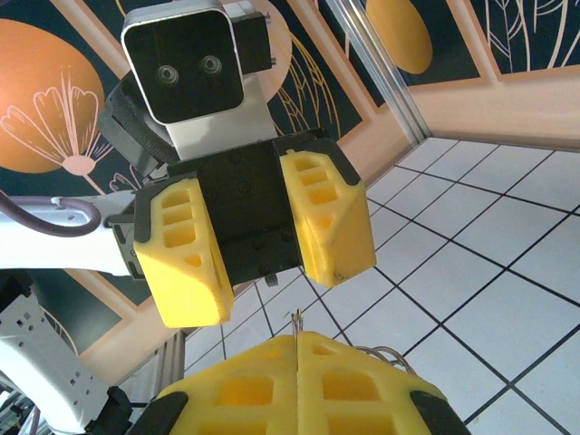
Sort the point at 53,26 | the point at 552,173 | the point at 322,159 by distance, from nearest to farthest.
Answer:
the point at 322,159 → the point at 552,173 → the point at 53,26

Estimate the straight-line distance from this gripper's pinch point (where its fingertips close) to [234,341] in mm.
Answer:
609

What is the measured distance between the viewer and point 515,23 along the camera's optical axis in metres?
0.457

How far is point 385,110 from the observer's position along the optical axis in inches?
31.99

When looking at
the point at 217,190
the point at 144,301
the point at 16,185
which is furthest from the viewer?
the point at 144,301

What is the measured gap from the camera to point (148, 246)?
11.8 centimetres

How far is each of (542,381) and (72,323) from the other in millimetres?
839

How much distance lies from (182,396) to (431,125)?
843mm

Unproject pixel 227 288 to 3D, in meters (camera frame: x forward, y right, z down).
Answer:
(0.128, -0.022, 0.024)

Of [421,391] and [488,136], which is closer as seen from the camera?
[421,391]

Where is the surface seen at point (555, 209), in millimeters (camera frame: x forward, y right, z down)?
(432, 323, -14)

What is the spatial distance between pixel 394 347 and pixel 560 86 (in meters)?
0.401

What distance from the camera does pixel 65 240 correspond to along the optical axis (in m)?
0.277

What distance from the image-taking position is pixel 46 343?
0.424 m

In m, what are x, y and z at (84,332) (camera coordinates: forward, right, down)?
(0.786, -0.454, 0.246)

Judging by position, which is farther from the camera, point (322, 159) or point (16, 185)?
point (16, 185)

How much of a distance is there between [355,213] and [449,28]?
1.881ft

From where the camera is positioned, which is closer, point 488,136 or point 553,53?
point 553,53

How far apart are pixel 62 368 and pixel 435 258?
0.505 m

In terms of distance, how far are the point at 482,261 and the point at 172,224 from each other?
42.3cm

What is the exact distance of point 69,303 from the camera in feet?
2.496

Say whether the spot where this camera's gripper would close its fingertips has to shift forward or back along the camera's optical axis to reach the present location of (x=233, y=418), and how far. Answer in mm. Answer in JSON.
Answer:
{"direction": "back", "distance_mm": 35}

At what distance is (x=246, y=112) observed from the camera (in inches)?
6.87

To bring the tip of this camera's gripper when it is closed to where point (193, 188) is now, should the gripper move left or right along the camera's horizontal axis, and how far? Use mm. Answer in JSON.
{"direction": "left", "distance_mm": 41}

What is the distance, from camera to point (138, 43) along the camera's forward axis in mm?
137

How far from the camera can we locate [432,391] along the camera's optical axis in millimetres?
63

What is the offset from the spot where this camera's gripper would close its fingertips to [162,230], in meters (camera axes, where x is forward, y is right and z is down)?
(0.032, -0.046, -0.031)
